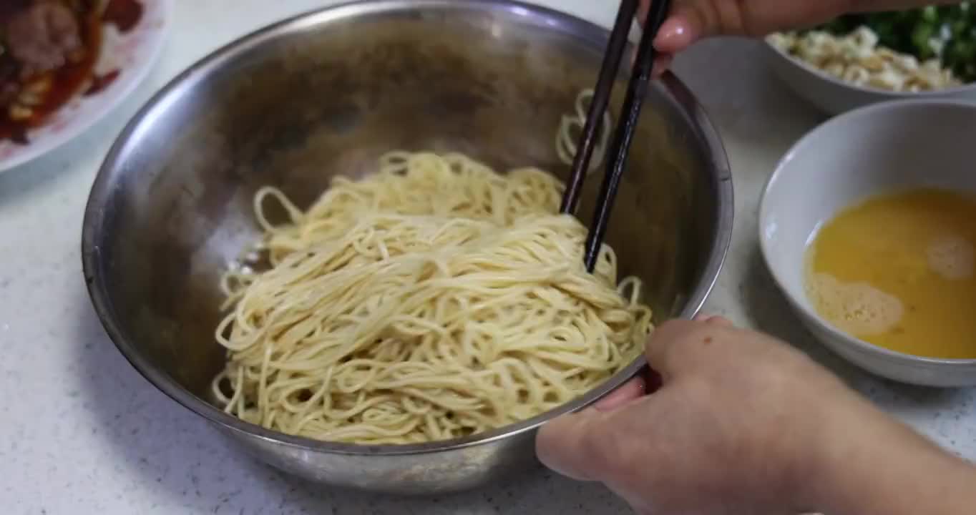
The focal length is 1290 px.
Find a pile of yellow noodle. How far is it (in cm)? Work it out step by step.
Position in the image: (423, 307)
Opposite edges: (219, 334), (637, 281)
Span in the image = √((637 − 219)² + (334 − 281)²) = 421 px
True span ≈ 18.0 cm
Depth = focal length × true span ÷ span in the image = 1290 × 18.0 ÷ 421 = 55.2 cm
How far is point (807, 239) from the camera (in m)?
0.562
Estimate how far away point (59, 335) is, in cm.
58.5
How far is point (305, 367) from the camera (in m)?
0.542
